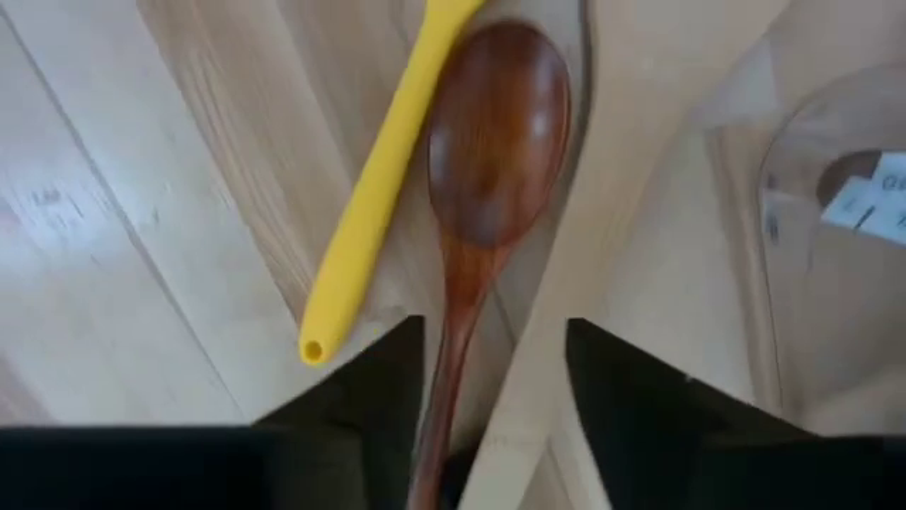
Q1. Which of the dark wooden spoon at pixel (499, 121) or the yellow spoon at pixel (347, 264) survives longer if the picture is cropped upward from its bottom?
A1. the dark wooden spoon

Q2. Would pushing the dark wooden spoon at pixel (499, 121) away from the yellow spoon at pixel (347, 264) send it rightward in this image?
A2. yes

